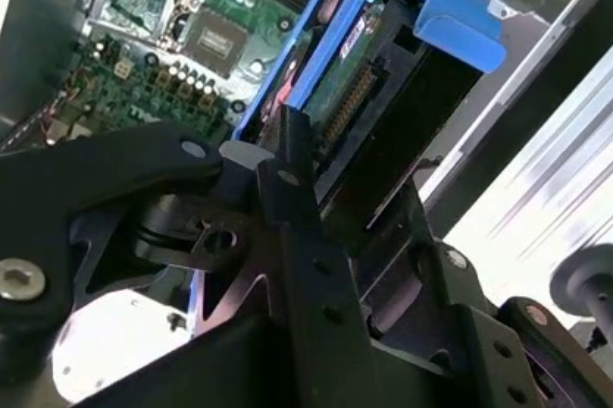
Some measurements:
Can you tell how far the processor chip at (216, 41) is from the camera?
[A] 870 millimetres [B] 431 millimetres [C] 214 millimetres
B
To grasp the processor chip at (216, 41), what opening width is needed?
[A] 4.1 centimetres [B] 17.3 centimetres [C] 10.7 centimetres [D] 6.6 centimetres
A
